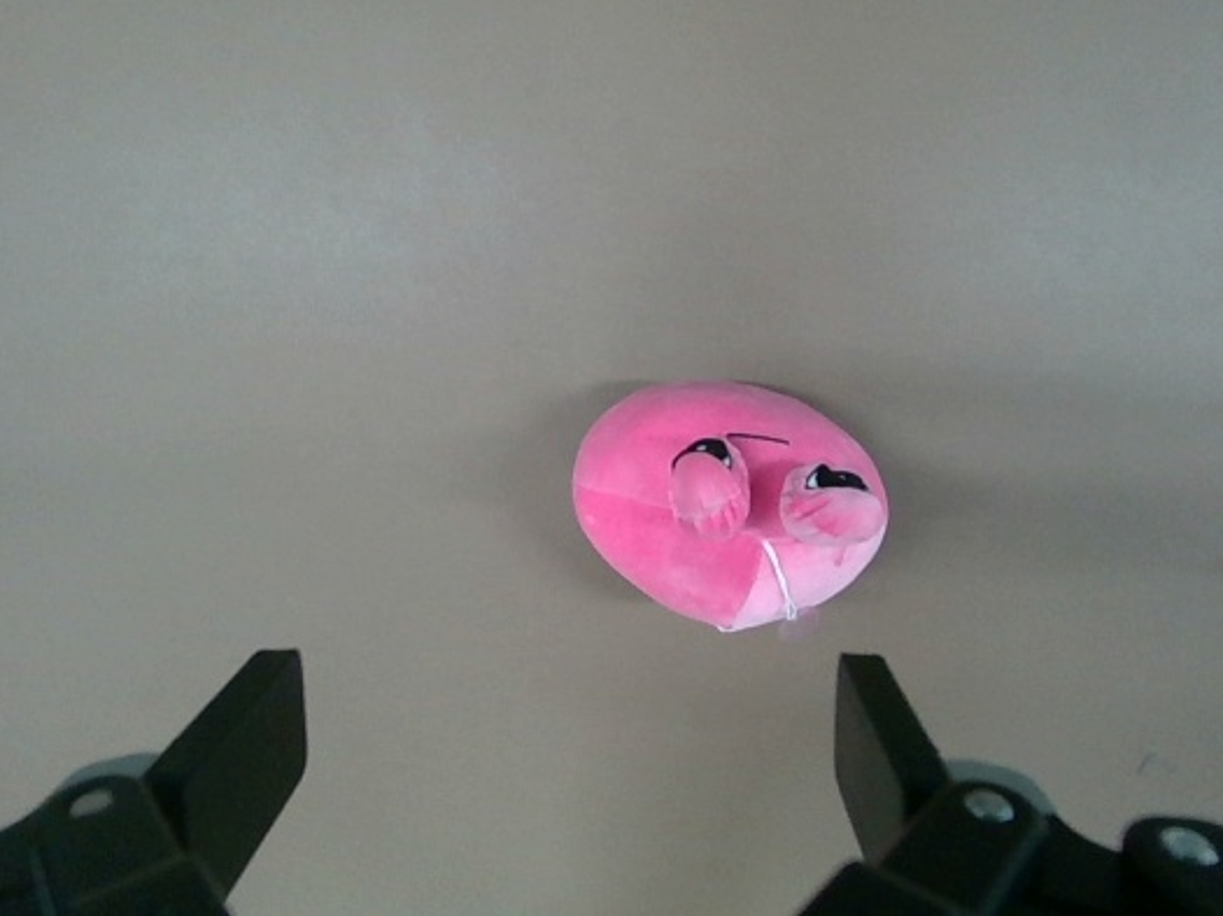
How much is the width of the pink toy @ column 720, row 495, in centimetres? Approximately 16.8cm.
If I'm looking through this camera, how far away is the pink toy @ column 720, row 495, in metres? Maybe 0.449m.
